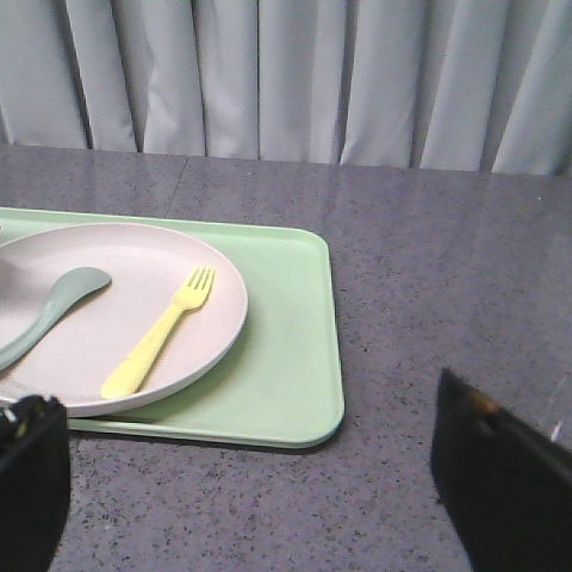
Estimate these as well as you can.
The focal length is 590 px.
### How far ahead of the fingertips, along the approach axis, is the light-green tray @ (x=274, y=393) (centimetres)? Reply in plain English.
The approach depth from the fingertips to the light-green tray @ (x=274, y=393) is about 24.8 cm.

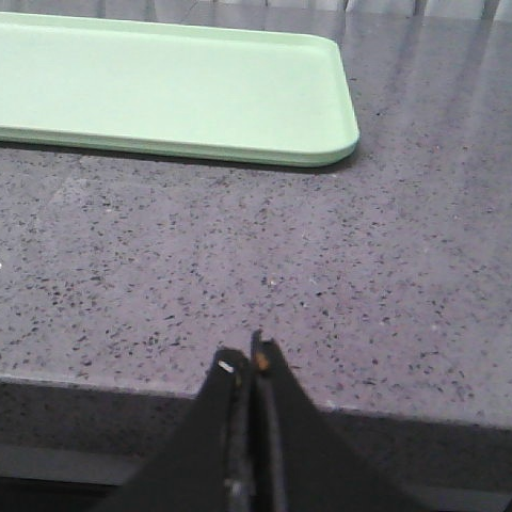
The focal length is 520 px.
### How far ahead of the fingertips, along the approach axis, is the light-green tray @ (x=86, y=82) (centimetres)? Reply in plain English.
The approach depth from the fingertips to the light-green tray @ (x=86, y=82) is about 31.6 cm.

